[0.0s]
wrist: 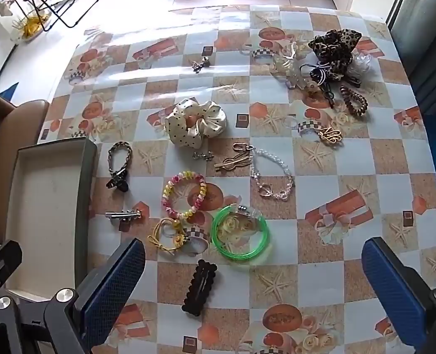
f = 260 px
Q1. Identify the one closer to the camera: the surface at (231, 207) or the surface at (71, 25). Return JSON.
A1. {"value": "surface at (231, 207)"}

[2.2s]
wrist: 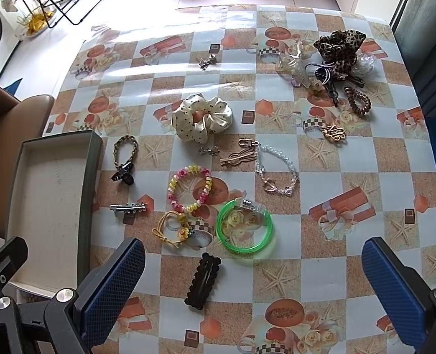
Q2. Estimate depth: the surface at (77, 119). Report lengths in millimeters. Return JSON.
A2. {"value_mm": 472}

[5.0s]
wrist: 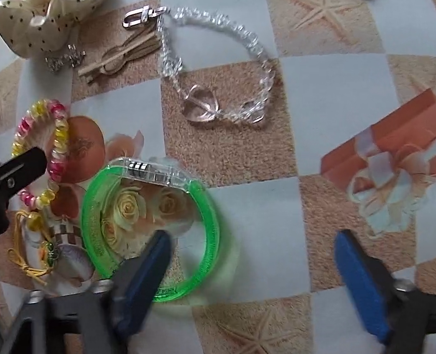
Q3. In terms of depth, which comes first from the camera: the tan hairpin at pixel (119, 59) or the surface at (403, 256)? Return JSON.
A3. {"value": "surface at (403, 256)"}

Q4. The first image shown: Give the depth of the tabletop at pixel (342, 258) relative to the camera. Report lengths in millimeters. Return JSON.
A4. {"value_mm": 319}

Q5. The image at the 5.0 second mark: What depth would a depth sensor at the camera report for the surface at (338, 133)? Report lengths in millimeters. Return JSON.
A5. {"value_mm": 121}

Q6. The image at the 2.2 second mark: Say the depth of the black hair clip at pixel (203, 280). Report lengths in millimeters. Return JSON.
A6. {"value_mm": 334}

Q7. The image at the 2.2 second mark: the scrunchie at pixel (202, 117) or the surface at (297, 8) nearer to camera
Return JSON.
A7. {"value": "scrunchie at pixel (202, 117)"}

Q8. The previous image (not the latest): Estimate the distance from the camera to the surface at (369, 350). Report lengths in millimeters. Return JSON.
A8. {"value_mm": 262}

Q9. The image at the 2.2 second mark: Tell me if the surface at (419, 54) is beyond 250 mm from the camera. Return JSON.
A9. {"value": true}

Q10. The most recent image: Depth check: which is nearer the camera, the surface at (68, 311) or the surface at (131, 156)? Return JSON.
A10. {"value": "surface at (68, 311)"}

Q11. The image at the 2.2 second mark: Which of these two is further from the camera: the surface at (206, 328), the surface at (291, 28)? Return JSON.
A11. {"value": "surface at (291, 28)"}

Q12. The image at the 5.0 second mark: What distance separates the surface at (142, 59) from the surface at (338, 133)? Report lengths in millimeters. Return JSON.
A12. {"value_mm": 119}

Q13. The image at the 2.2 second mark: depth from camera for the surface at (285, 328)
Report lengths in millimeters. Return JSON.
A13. {"value_mm": 302}

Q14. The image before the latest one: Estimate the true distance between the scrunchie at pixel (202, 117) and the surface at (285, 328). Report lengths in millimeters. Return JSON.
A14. {"value_mm": 338}

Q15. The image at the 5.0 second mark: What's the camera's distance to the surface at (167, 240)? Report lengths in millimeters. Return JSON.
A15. {"value_mm": 108}

